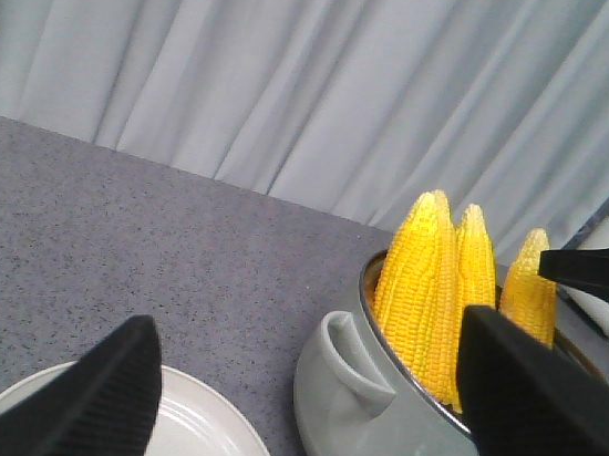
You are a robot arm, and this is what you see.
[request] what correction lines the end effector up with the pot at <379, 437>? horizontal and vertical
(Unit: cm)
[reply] 4.8 centimeters right, 19.6 centimeters down
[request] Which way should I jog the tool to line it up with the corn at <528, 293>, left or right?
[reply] Right
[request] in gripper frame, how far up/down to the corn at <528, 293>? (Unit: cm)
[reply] 16.5 centimeters down
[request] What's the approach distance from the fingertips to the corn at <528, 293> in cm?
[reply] Approx. 30.1 centimeters
